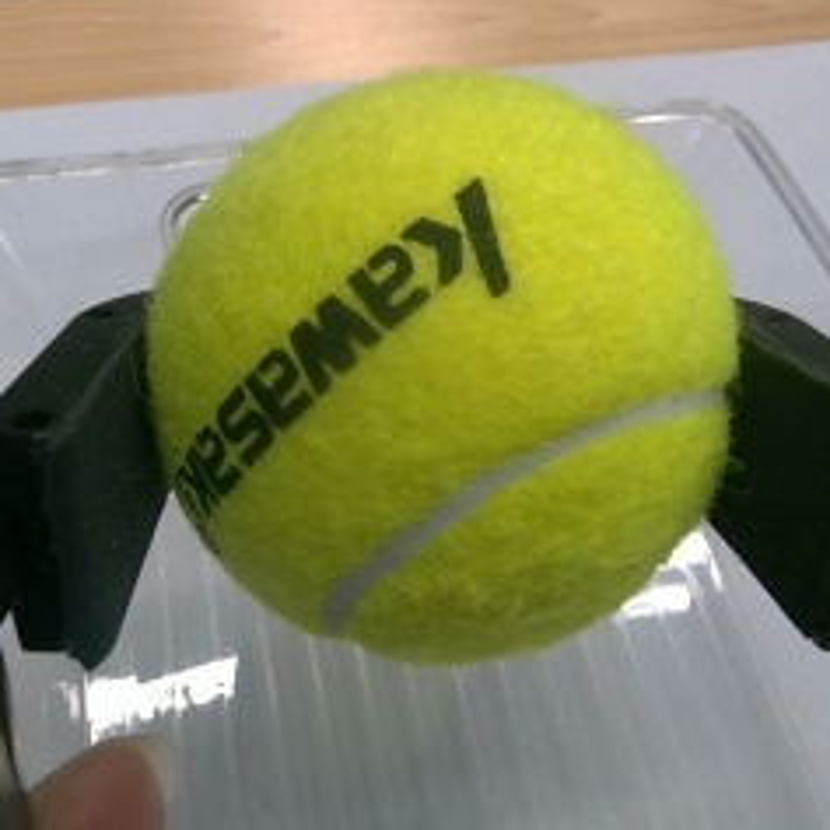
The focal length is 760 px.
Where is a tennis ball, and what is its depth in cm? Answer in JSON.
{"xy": [443, 355], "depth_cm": 7.3}
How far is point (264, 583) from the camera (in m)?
0.09
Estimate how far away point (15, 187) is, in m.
0.14
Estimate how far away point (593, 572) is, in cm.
8.1
